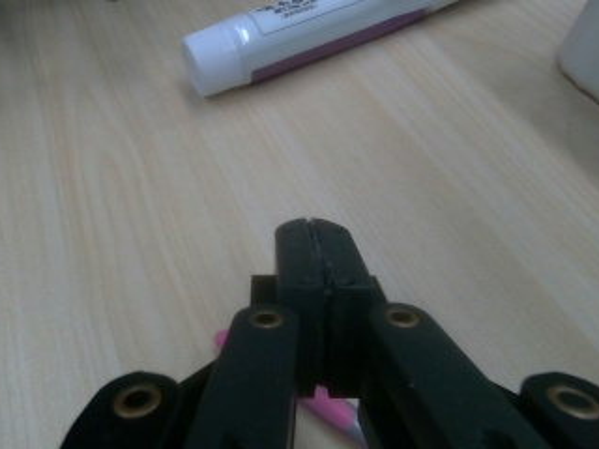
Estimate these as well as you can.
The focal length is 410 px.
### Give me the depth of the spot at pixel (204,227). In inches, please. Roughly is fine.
6 inches

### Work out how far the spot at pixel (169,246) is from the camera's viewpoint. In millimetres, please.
153 millimetres

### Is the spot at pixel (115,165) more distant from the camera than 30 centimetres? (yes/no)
No

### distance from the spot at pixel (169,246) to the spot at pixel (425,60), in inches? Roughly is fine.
6 inches

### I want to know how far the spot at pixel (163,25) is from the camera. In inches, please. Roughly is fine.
9 inches

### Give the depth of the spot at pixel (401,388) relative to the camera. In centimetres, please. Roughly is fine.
6 centimetres

